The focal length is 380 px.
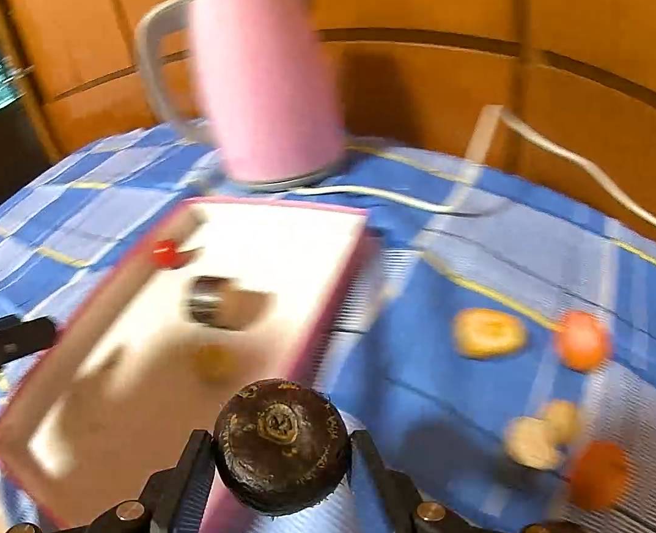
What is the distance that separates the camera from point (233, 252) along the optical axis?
33.0 cm

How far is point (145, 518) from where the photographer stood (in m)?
0.061

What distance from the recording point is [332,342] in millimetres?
230

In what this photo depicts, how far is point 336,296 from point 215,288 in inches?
3.18

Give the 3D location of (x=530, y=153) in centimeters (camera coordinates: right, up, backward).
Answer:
(24.8, 14.7, -40.0)

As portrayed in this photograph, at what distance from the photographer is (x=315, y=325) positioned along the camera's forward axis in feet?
0.739

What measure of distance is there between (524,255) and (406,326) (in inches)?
5.74

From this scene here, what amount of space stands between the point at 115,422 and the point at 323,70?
0.375 metres

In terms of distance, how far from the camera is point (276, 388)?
4.57 inches

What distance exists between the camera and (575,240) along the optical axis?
31.5 cm

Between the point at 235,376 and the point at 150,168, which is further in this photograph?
the point at 150,168

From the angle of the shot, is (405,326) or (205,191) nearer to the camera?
(405,326)

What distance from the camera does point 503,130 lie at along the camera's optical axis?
405 mm

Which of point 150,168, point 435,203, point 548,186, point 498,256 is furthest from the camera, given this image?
point 150,168

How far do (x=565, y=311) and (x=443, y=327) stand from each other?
0.111m

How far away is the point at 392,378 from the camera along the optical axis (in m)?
0.220

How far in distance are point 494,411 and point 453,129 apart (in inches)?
14.34

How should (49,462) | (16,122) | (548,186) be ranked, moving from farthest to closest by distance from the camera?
(16,122) → (548,186) → (49,462)

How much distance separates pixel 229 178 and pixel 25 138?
359.5cm

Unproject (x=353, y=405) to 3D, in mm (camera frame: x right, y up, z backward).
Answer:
(15, -74, -191)

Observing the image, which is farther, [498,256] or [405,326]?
[498,256]

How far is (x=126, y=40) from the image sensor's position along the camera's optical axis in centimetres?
65.2

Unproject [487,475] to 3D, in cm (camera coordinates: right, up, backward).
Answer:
(9.2, -10.8, -17.0)
